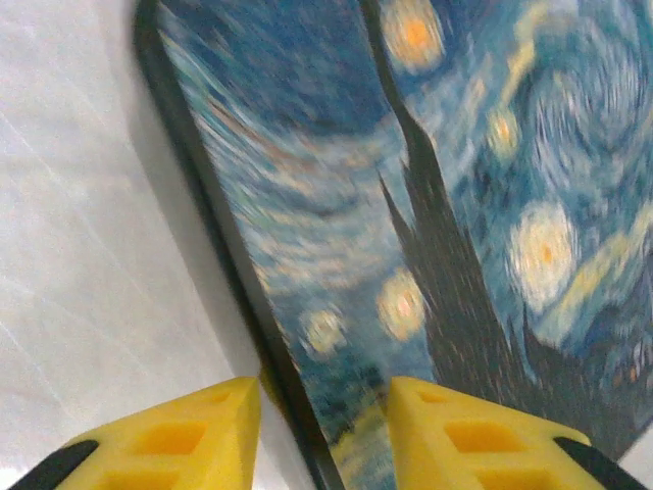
Prompt: How far would I have to move to get from the point at 102,68 to the point at 161,430 in a straight line (millimeters)?
Response: approximately 123 mm

Prompt: Looking at this photo, what's the depth of the point at 161,430 (millimeters)?
Response: approximately 70 mm

Prompt: If I'm looking through this camera, how far away is the point at 171,151 (millimeters)?
Response: approximately 147 mm

Prompt: I'd like the distance from the camera to the point at 174,190. Report lengths in millimeters.
Response: approximately 148 mm

Prompt: Work out which of the point at 170,437 and the point at 126,293 is closer to the camera.
Response: the point at 170,437

Prompt: What depth does the camera see the point at 102,68 at (millimeters)?
Response: approximately 135 mm

Prompt: I want to know how far the point at 171,151 is from the point at 174,190. Report lengths in millimeters.
Response: approximately 14 mm

Prompt: distance camera the point at 637,310
Report lengths in millimeters.
Response: approximately 138 mm

